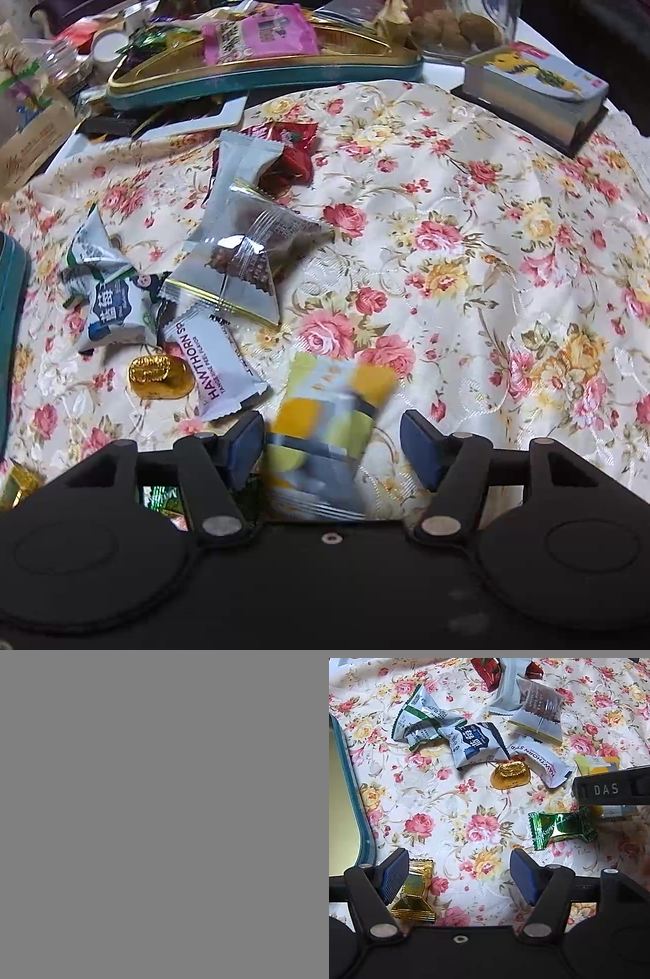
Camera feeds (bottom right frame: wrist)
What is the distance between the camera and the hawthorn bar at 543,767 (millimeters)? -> 242 mm
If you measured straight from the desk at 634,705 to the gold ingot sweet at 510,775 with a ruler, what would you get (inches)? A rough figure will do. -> 9 in
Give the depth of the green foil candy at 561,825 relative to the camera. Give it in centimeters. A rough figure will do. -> 23 cm
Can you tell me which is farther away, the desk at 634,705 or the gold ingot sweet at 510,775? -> the desk
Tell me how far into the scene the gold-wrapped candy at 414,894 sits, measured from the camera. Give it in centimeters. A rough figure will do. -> 19 cm
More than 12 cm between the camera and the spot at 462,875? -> yep
